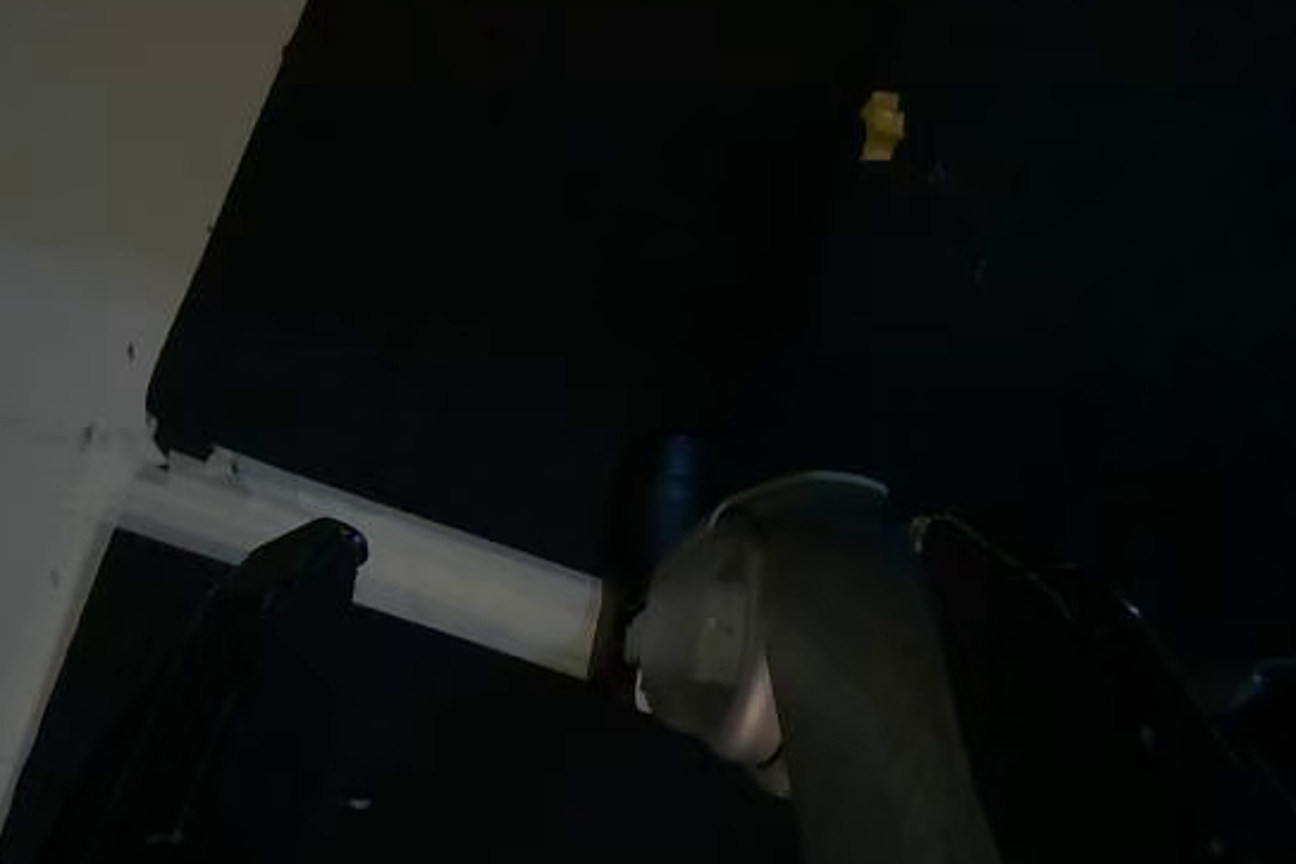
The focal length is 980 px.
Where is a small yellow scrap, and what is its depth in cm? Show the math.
Position in the image: (881, 115)
Endpoints: (881, 91), (881, 161)
Size in pixels = 161 - 91 = 70 px
Real size ≈ 4.7 cm
Distance from the camera = focal length * real size / size in pixels = 980 * 4.7 / 70 = 65.8 cm
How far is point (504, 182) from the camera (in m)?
0.650
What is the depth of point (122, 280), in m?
0.624
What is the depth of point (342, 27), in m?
0.633
